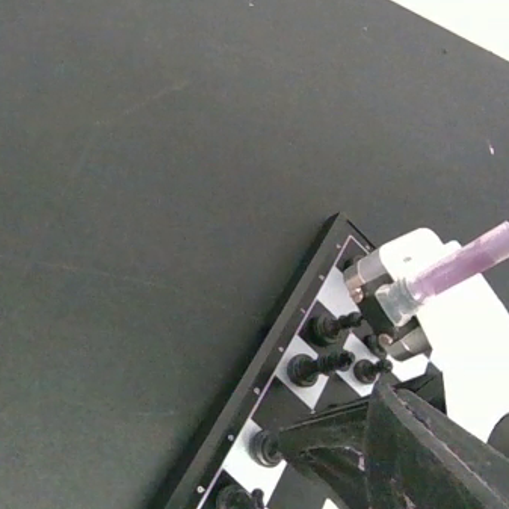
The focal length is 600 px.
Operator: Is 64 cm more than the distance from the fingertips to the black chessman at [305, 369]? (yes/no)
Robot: yes
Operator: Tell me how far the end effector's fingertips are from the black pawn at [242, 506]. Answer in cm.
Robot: 23.3 cm in a straight line.
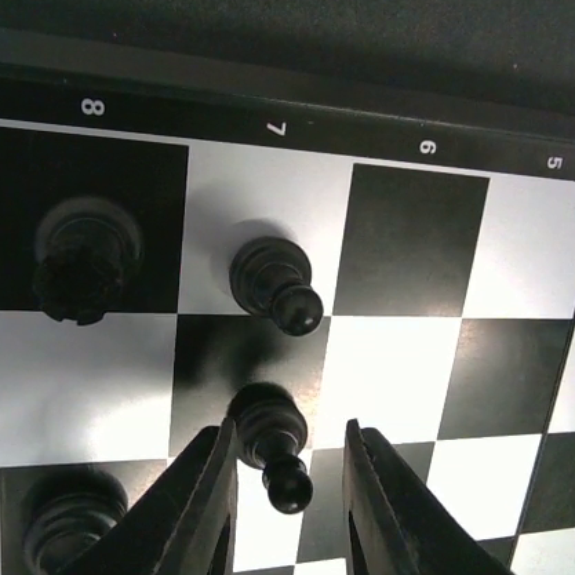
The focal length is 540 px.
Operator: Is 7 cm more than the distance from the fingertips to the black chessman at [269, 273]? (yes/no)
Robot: yes
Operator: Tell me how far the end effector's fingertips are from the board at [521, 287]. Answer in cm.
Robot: 6.6 cm in a straight line.
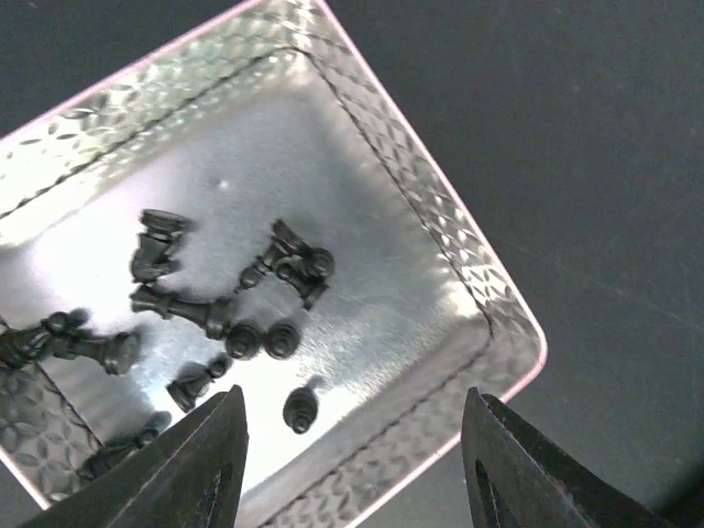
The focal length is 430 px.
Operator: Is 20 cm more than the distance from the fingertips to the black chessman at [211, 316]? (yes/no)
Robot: yes
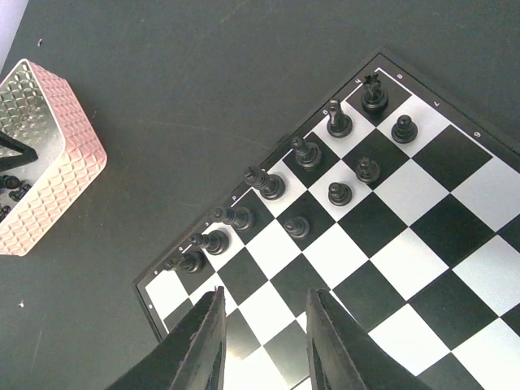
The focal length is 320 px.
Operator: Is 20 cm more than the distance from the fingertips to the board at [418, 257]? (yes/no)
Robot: yes
